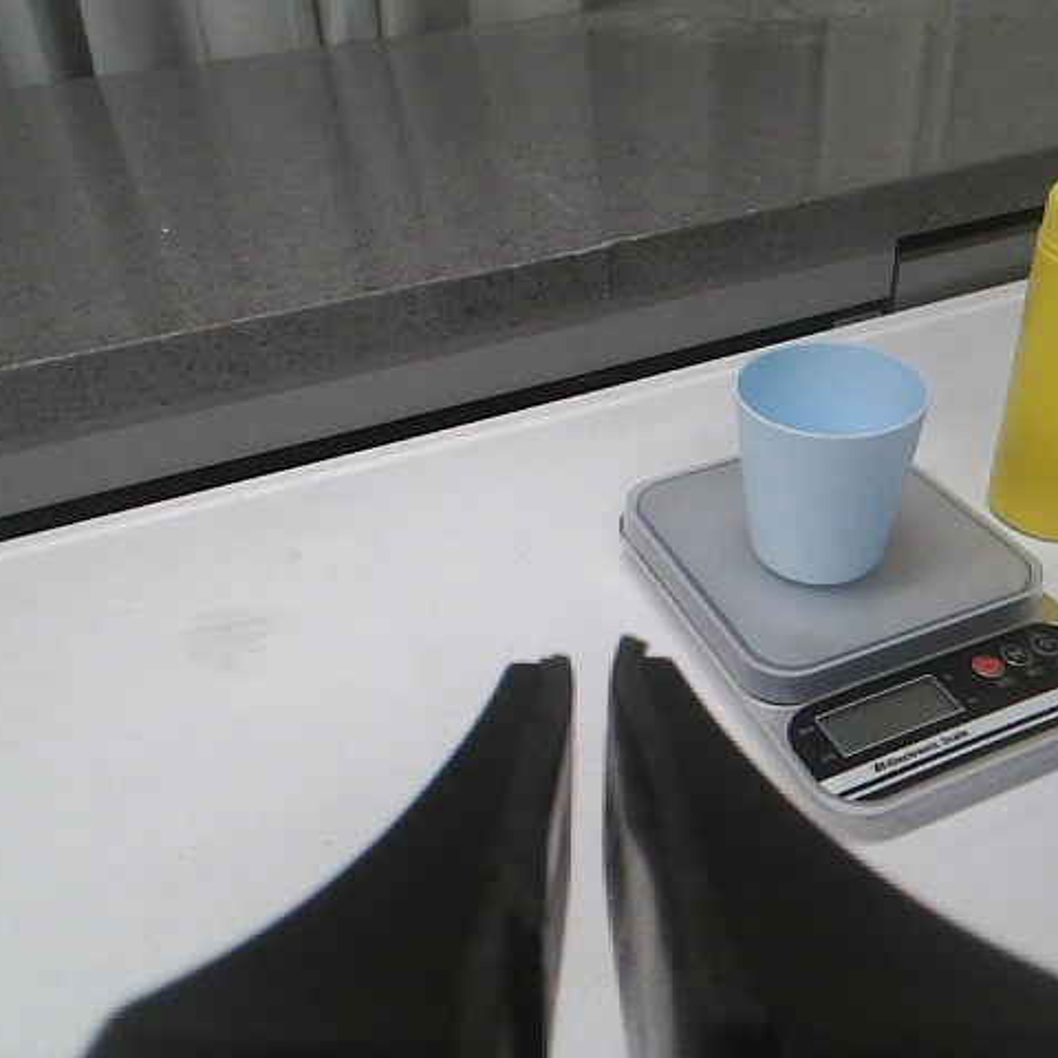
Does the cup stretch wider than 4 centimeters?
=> yes
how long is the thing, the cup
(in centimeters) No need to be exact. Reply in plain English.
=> Estimated 10 centimeters.
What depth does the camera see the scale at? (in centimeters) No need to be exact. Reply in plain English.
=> I'd estimate 43 centimeters.
